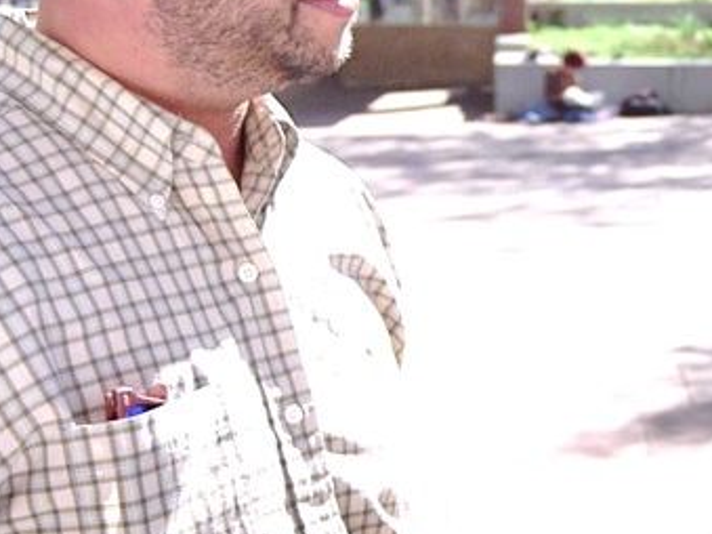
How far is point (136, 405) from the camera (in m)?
1.965
